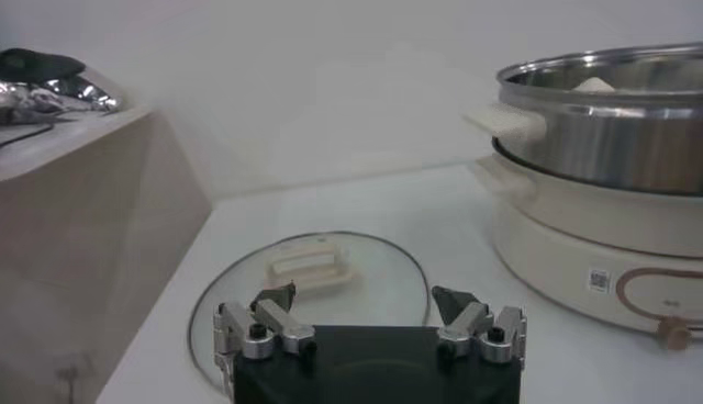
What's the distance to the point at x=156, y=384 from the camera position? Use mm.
Looking through the camera, the point at x=156, y=384 is about 350 millimeters away.
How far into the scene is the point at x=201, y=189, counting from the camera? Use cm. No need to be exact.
Looking through the camera, the point at x=201, y=189 is about 74 centimeters away.
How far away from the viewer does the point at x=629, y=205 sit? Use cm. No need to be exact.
From where the picture was taken, the point at x=629, y=205 is about 28 centimeters away.
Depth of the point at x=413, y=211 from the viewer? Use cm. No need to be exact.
The point at x=413, y=211 sits 59 centimeters from the camera.
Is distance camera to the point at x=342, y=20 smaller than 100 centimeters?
yes
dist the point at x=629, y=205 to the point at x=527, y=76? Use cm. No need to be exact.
The estimated distance from the point at x=527, y=76 to the point at x=629, y=205 is 21 centimeters.
